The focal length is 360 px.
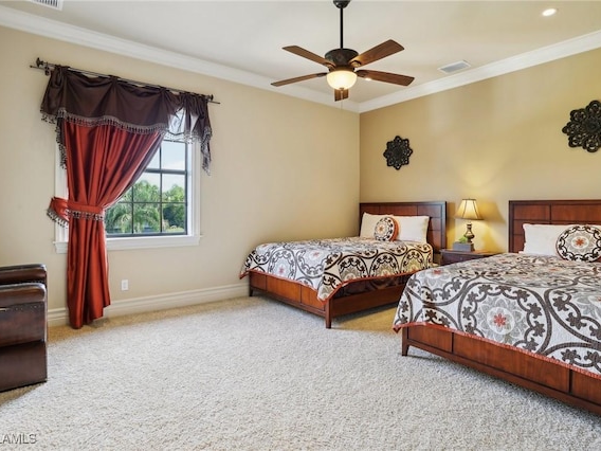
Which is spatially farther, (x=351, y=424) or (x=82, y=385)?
(x=82, y=385)

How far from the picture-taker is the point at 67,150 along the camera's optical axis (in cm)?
340

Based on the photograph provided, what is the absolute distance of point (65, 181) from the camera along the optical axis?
3.48 metres

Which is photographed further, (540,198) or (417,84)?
(417,84)

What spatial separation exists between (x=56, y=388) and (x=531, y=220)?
4599 millimetres

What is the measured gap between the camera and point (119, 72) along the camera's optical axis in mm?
3740

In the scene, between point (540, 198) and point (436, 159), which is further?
point (436, 159)

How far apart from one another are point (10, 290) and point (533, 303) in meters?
3.15

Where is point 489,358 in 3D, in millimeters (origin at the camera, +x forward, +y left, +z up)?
(2309, -1225, -861)

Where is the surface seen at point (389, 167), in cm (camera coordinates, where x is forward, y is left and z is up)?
(552, -138, 89)

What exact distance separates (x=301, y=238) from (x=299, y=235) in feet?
0.16

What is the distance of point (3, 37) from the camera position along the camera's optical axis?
317cm

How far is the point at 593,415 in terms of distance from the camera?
1988mm

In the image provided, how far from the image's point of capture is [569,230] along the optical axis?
3.46 m

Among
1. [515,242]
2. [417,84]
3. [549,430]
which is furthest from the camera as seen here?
[417,84]

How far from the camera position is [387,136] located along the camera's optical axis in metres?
5.52

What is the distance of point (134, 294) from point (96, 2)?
9.16ft

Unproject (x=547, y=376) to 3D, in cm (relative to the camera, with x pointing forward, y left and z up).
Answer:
(205, -142, -87)

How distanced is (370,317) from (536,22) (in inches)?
128

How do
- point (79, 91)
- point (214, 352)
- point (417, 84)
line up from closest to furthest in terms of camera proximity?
1. point (214, 352)
2. point (79, 91)
3. point (417, 84)

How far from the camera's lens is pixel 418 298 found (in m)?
2.66

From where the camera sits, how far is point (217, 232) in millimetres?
4448

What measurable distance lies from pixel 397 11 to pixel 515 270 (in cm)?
240
